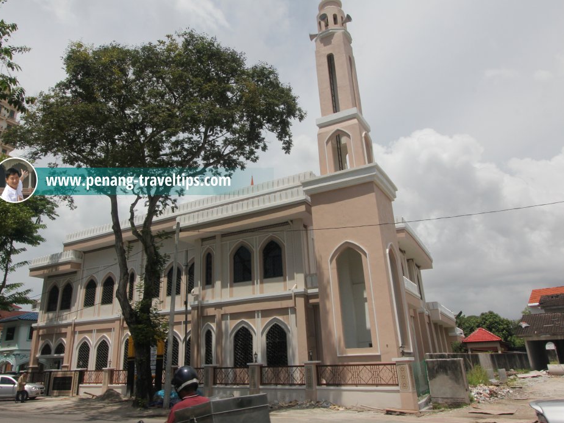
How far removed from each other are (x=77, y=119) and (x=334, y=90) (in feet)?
31.0

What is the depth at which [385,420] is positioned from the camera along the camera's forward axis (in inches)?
409

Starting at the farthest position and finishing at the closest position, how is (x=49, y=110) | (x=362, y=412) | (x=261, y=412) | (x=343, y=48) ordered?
(x=343, y=48) → (x=49, y=110) → (x=362, y=412) → (x=261, y=412)

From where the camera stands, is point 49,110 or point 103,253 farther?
point 103,253

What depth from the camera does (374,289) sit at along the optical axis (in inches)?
526

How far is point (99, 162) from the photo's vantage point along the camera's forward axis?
14.5 meters

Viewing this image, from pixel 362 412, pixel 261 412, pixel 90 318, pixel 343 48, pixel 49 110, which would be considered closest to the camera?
pixel 261 412

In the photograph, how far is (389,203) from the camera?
15926mm

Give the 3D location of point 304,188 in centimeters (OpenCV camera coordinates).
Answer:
(78, -83, 1529)

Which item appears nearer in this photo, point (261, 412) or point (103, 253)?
point (261, 412)

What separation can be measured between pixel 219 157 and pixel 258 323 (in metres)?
6.38

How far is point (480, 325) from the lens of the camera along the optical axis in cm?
4750

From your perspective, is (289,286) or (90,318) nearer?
(289,286)

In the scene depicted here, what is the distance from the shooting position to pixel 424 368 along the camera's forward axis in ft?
42.7

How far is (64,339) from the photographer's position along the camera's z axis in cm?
2161

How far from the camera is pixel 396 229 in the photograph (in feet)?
58.3

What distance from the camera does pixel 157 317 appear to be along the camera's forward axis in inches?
594

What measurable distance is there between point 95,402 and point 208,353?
181 inches

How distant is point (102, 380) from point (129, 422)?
8.42m

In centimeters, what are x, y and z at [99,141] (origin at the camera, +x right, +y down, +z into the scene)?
(-638, -247, 1485)

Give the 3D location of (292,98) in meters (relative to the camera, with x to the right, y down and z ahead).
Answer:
(0.38, -4.23, 16.21)

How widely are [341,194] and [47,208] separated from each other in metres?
16.5

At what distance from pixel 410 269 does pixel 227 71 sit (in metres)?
13.6
